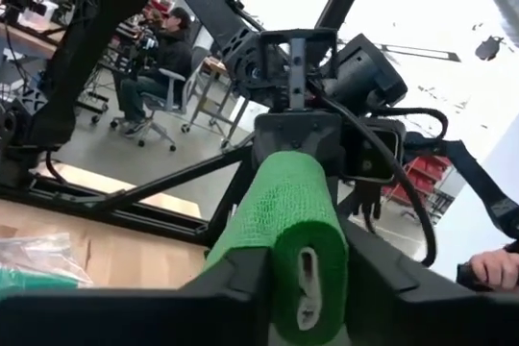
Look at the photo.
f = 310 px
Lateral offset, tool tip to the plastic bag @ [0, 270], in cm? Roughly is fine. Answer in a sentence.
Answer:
The left-right offset of the plastic bag @ [0, 270] with respect to the end effector is 30 cm to the left.
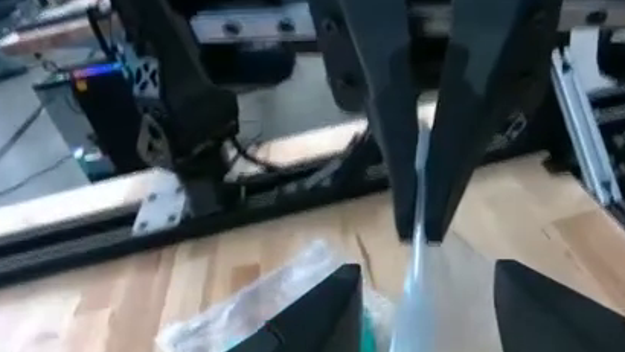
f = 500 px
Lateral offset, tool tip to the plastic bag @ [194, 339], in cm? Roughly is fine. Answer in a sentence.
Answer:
The left-right offset of the plastic bag @ [194, 339] with respect to the end effector is 16 cm to the left.
